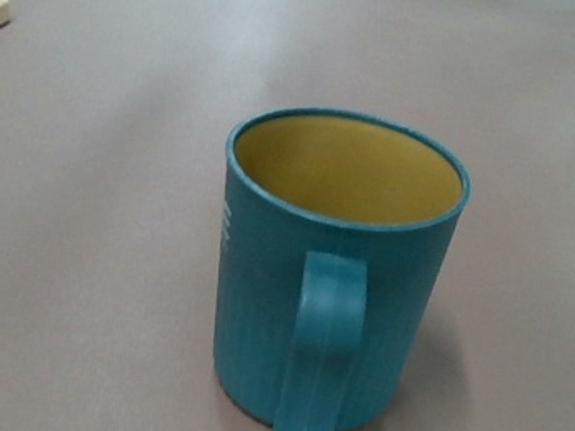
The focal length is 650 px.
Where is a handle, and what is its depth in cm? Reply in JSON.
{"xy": [330, 318], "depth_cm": 17.1}
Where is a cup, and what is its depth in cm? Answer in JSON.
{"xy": [345, 202], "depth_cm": 25.5}
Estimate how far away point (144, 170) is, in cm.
37.4
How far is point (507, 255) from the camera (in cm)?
35.5
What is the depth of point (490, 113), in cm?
52.9
